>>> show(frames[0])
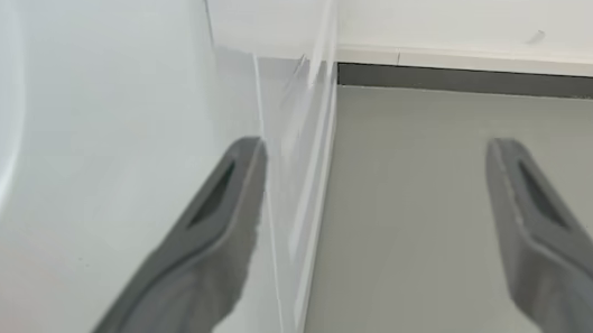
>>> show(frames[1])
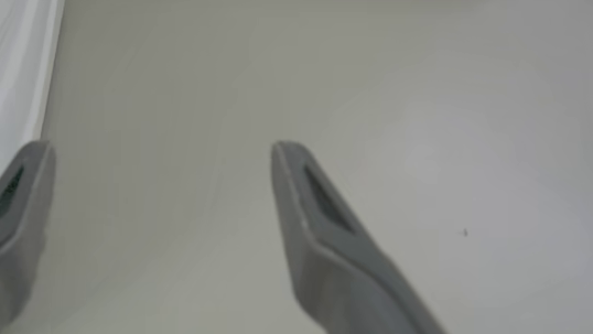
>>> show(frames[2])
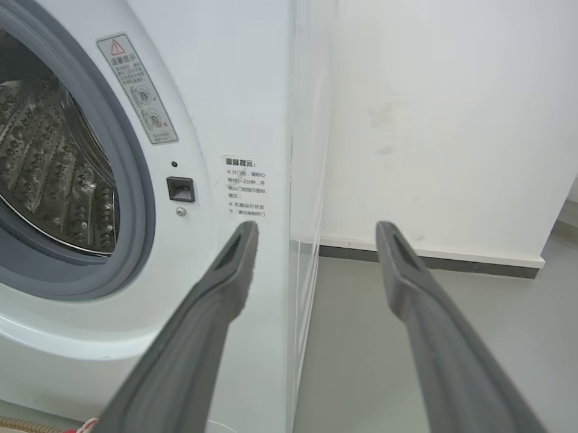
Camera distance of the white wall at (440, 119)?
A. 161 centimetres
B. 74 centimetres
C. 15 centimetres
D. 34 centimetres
B
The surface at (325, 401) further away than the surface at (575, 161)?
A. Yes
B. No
B
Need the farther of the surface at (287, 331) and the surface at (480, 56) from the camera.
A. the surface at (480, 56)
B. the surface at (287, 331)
A
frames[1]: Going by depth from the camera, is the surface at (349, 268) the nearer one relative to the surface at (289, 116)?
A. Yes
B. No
A
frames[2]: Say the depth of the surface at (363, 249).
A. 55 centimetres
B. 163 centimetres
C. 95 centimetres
C
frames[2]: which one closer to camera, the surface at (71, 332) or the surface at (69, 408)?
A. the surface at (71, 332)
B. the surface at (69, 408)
A
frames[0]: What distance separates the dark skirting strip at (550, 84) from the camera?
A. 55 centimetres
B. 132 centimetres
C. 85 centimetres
C
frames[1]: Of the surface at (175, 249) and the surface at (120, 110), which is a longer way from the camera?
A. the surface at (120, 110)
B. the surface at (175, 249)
A
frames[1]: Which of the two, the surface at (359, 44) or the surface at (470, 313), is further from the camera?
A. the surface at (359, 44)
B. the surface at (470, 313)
A
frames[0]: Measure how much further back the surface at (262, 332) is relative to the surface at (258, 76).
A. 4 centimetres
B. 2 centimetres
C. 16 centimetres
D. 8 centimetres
D
